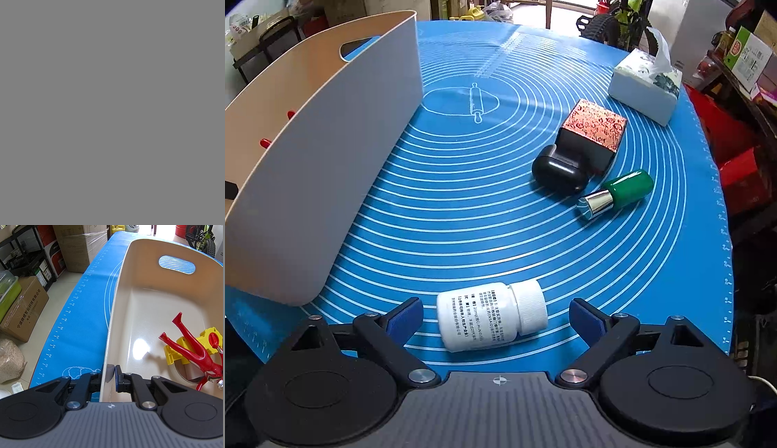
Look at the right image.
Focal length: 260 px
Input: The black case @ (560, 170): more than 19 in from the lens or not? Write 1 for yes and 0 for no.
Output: 0
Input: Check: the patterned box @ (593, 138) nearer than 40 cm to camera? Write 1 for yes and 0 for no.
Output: 1
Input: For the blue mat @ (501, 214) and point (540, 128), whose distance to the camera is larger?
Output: point (540, 128)
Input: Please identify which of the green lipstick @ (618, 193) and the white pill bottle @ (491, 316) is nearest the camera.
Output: white pill bottle
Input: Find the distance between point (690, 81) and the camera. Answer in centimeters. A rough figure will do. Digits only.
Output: 84
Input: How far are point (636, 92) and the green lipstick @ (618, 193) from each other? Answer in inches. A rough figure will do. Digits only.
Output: 7
